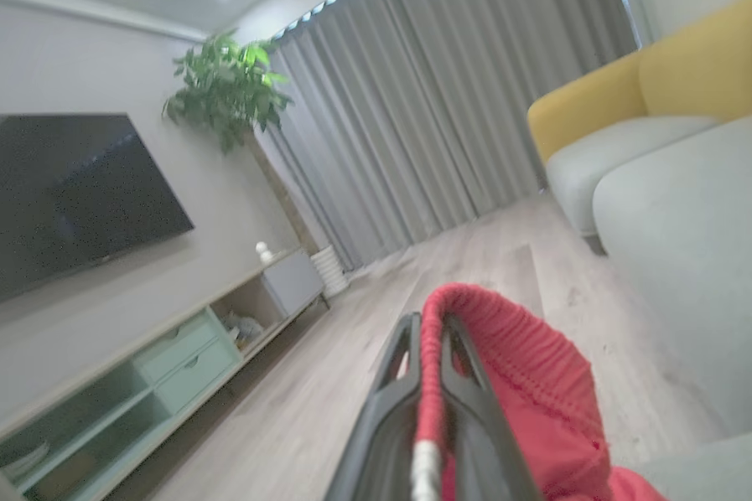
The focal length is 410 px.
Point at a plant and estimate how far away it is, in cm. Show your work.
Pixel: (227, 82)
Opposite edges: (171, 119), (270, 68)
Size in pixels = sqrt((270 - 171)^2 + (119 - 68)^2) = 111 px
True size ≈ 75.6 cm
Depth = focal length * true size / size in pixels = 410 * 75.6 / 111 = 279.2 cm
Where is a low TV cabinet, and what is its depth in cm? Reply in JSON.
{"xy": [143, 392], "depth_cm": 159.5}
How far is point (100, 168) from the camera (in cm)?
197.3
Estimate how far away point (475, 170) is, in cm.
348.0
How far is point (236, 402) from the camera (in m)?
2.029
